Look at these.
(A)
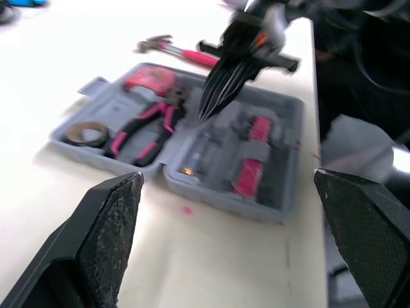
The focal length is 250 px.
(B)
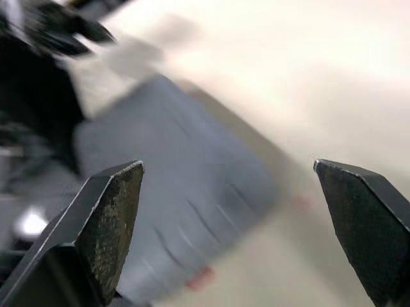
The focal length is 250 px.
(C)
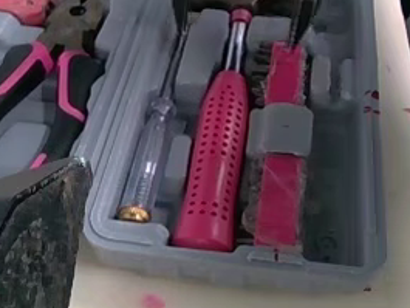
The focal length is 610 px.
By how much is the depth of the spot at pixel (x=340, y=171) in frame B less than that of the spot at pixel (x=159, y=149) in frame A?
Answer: 16.0 centimeters
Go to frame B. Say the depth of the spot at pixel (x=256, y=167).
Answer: 18.0 centimeters
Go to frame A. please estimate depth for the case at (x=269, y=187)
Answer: 22.7 centimeters
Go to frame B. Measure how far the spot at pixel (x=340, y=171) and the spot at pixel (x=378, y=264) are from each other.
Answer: 2.9 centimeters
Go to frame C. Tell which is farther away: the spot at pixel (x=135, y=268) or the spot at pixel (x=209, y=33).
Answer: The spot at pixel (x=209, y=33)
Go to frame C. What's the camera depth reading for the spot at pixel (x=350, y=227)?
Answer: 23.4 centimeters
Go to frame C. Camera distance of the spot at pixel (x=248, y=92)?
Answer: 28.0 centimeters
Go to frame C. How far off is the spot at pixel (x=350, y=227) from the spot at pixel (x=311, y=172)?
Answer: 3.1 centimeters
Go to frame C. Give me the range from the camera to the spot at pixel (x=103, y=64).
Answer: 28.8 centimeters
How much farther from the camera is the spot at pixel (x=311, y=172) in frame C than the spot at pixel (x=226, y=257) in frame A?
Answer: 6.9 centimeters
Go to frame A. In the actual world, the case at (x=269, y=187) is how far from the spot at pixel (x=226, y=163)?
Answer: 4.5 centimeters
